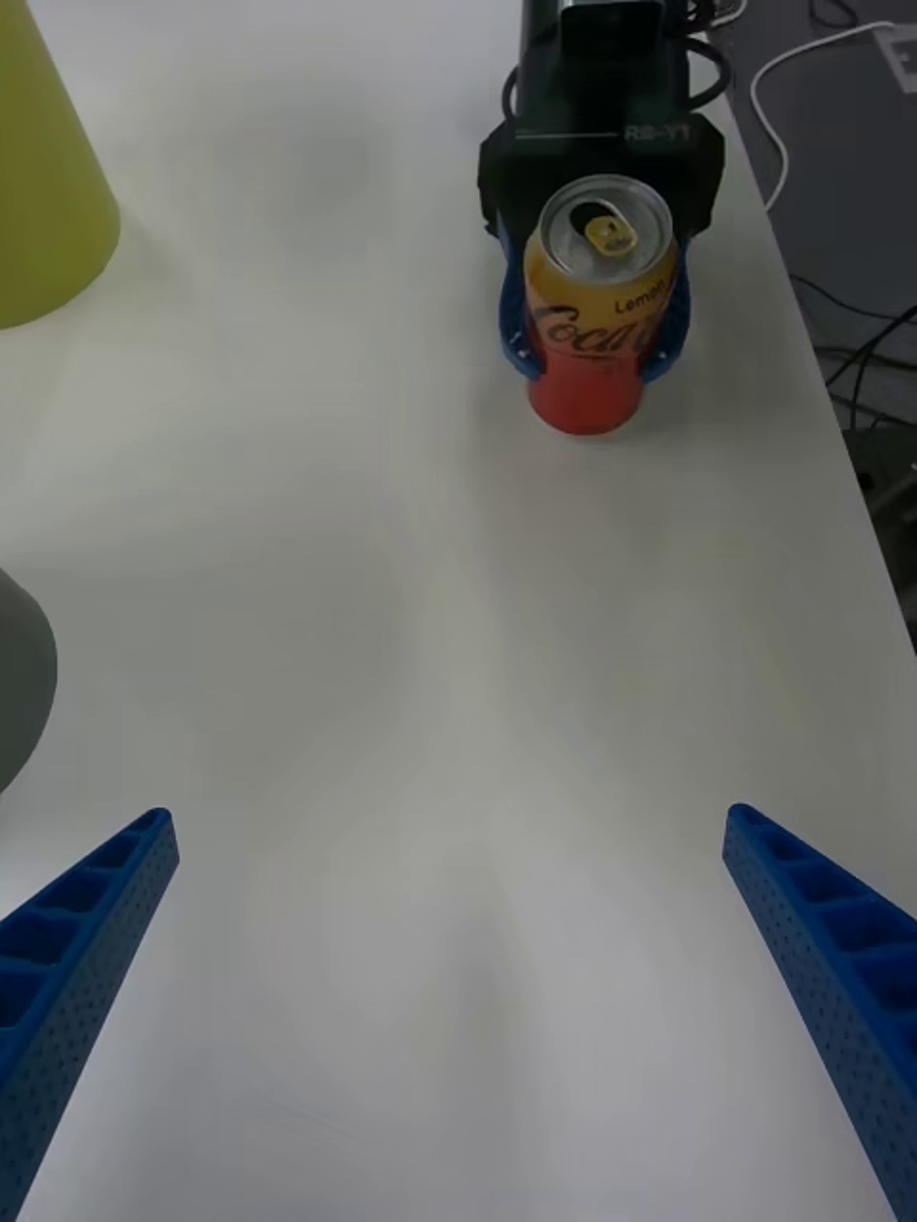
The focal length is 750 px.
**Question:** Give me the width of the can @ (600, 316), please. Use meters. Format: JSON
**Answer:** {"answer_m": 0.058}

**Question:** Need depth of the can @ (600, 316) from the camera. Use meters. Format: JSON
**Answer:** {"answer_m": 0.296}

